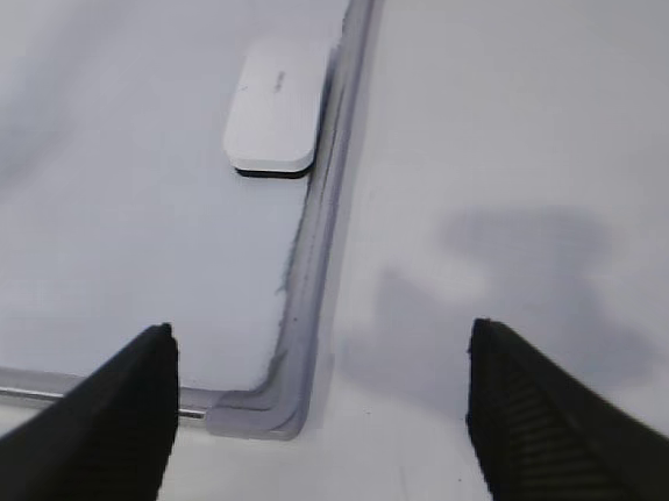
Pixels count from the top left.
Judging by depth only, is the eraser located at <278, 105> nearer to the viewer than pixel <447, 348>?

No.

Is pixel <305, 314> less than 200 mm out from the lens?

No.

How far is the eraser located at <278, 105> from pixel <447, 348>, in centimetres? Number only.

20.7

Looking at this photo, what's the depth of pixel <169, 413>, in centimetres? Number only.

11.4

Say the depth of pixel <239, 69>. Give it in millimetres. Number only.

472

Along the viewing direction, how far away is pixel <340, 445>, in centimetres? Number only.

30.9

